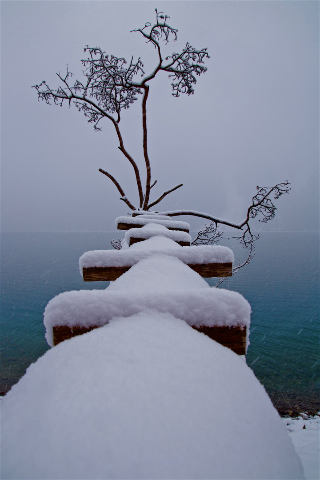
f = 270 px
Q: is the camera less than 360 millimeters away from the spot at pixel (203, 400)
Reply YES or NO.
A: NO.
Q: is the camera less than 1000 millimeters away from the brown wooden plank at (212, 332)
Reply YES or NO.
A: YES.
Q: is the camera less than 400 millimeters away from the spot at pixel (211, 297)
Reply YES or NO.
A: NO.
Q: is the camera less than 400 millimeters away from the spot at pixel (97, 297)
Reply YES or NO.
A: NO.
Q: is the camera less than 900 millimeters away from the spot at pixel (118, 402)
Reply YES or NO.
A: YES.
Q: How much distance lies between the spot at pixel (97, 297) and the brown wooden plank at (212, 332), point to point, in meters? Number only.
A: 0.372
